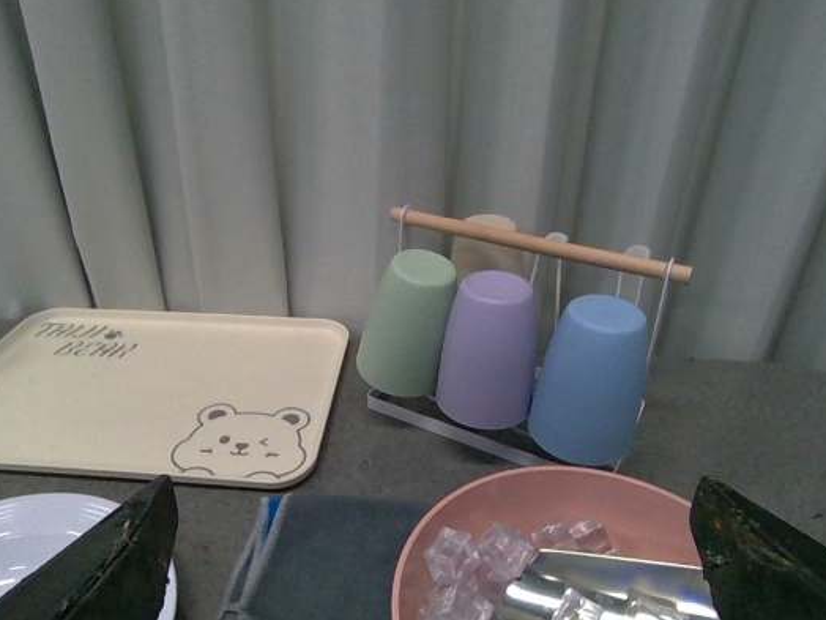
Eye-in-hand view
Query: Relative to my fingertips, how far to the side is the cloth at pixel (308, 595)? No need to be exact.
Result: left 2 in
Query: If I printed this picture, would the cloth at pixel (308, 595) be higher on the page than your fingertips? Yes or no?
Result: no
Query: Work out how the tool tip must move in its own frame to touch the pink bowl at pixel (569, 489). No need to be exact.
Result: right 4 in / down 8 in / forward 8 in
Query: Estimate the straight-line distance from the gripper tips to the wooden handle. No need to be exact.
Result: 16 in
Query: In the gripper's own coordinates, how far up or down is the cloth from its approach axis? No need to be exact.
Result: down 11 in
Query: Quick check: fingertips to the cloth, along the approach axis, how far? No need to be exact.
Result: 8 in
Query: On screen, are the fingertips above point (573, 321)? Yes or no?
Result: no
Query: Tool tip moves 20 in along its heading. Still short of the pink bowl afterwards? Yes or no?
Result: no
